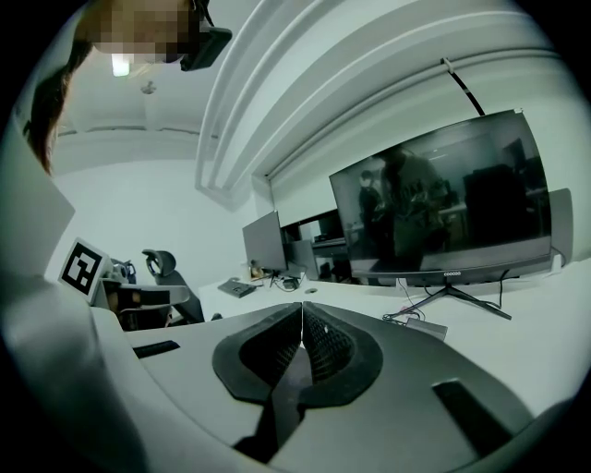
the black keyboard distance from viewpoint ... 0.803 m
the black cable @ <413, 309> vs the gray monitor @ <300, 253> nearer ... the black cable
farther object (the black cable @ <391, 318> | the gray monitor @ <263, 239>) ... the gray monitor
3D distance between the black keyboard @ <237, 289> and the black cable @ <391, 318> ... 0.827 m
